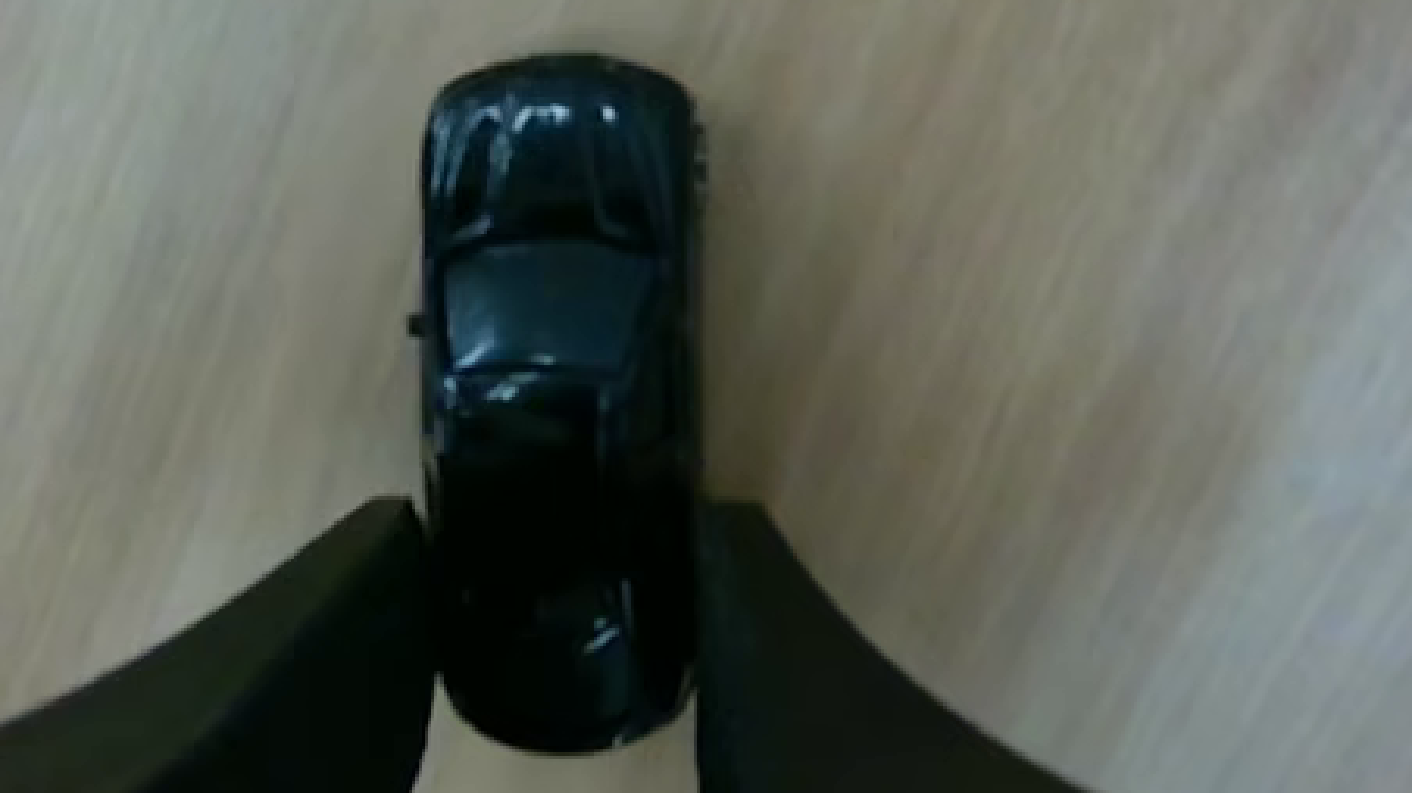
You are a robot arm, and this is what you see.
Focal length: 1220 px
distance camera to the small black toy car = 10.9 centimetres
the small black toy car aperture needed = 2.6 centimetres
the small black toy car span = 6.7 centimetres
